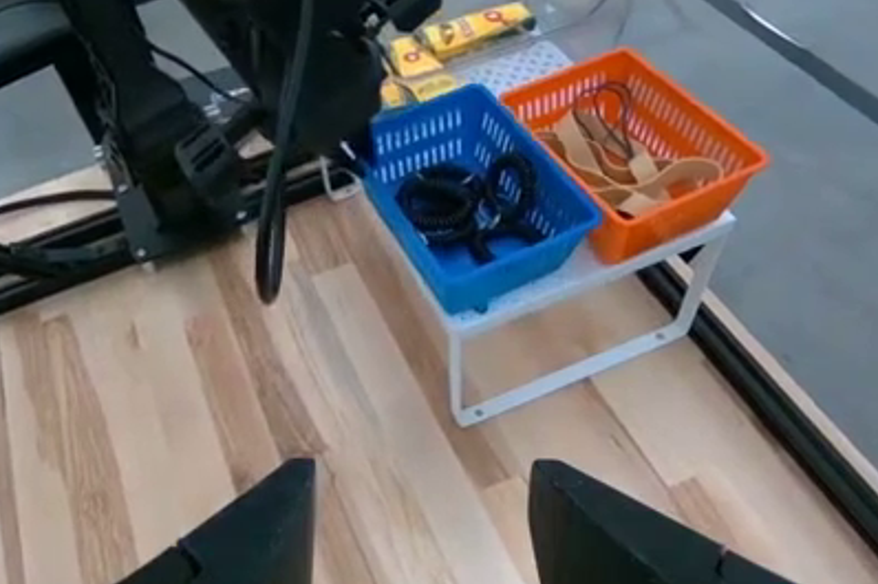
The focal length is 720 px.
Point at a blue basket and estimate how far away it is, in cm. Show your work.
Position in the image: (455, 128)
Endpoints: (397, 241), (539, 144)
Span in the image = sqrt((539 - 397)^2 + (241 - 144)^2) = 172 px
Physical span: about 11.5 cm
Distance = focal length * physical span / span in the image = 720 * 11.5 / 172 = 48.1 cm
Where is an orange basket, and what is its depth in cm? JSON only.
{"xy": [671, 122], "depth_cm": 50.9}
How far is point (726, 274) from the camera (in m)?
1.726
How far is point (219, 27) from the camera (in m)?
0.380
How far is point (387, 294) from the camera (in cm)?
68.1
